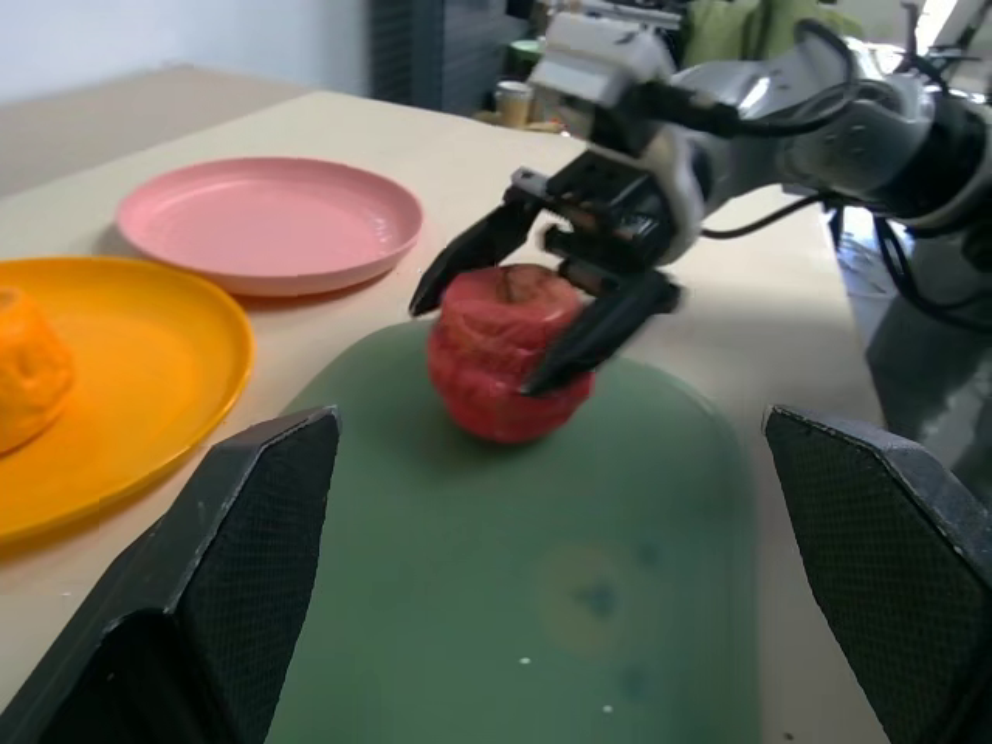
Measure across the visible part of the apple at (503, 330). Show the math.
True size: about 7.6 cm
Endpoints: (494, 267), (521, 442)
Size in pixels = sqrt((521 - 494)^2 + (442 - 267)^2) = 177 px
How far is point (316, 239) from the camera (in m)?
0.43
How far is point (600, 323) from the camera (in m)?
0.23
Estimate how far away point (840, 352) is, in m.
0.38
